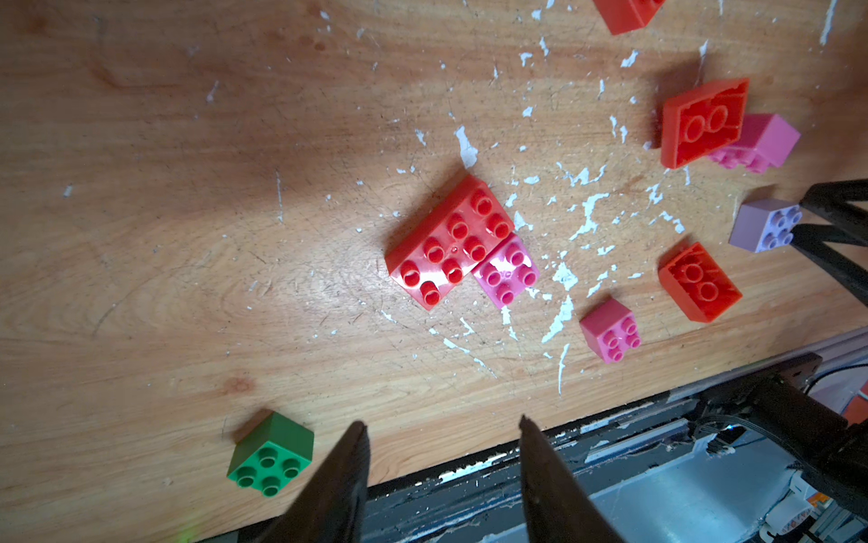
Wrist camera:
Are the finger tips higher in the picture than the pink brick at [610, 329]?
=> no
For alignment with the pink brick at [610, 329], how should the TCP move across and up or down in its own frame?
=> 121mm right, 48mm down
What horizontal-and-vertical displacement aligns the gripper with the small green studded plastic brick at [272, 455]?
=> 92mm left, 77mm down
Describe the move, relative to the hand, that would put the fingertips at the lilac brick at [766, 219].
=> 240mm right, 14mm up, 149mm forward
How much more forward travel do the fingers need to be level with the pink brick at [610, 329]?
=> roughly 109mm
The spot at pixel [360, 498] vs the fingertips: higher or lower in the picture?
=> lower
